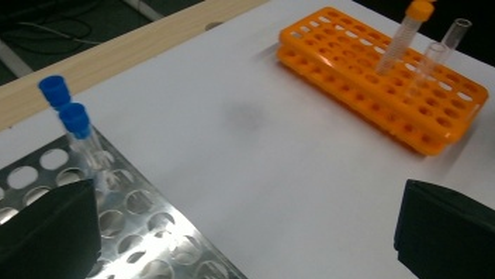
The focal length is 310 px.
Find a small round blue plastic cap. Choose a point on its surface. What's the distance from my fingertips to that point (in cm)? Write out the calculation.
Where the fingertips would meet: at (245, 189), depth: about 11.4 cm
Small round blue plastic cap: at (52, 85), depth: about 19.1 cm
Forward = object depth - fingertip depth = 19.1 - 11.4 = 7.7 cm
Right of the fingertips: about -11.5 cm
Down from the fingertips: about -6.0 cm
Total distance = sqrt(forward^2 + right^2 + down^2) = sqrt(7.7^2 + (-11.5)^2 + (-6.0)^2) = 15.1 cm
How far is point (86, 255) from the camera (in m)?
0.08
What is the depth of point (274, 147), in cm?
34.6
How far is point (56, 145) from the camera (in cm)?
23.0
